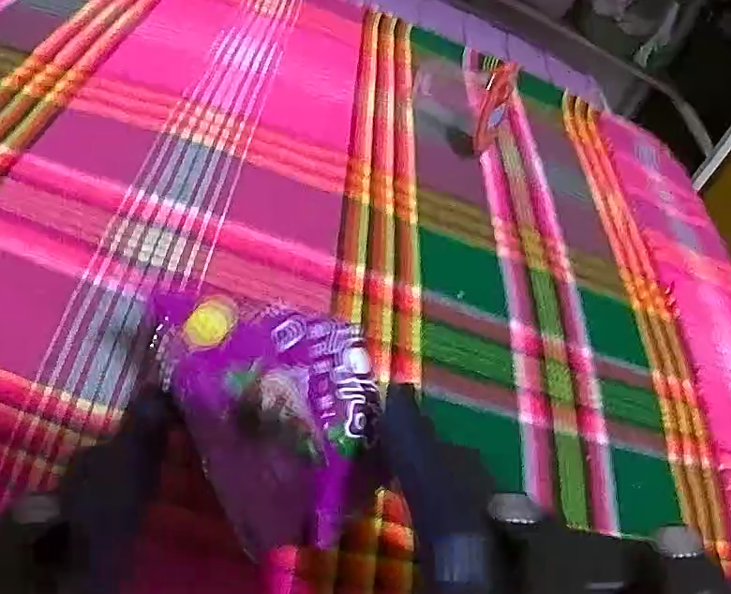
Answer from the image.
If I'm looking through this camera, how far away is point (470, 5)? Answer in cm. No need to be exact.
104 centimetres.
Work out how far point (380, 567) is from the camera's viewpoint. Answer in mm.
132 millimetres.
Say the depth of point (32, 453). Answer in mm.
113 millimetres.
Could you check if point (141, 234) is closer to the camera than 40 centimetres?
Yep.
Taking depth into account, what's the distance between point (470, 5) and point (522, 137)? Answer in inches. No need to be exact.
35 inches.
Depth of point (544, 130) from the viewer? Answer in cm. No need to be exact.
32 centimetres.
